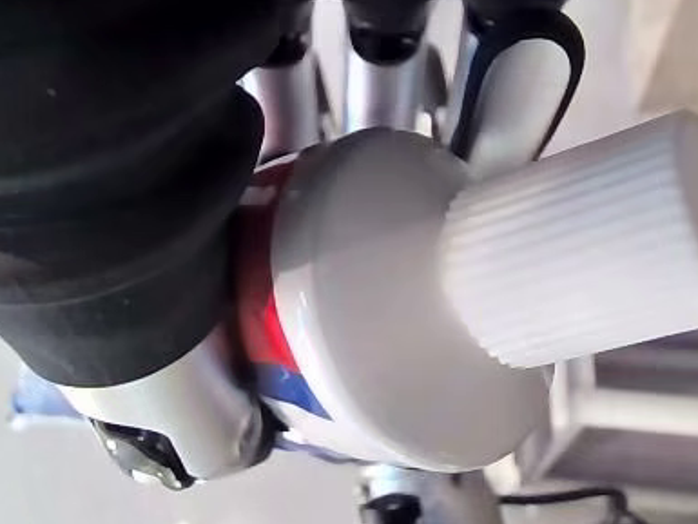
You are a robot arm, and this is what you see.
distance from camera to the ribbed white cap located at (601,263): 2.7 in
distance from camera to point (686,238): 2.5 in
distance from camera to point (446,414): 3.2 in
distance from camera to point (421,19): 4.1 in
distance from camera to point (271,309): 3.2 in
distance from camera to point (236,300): 3.4 in
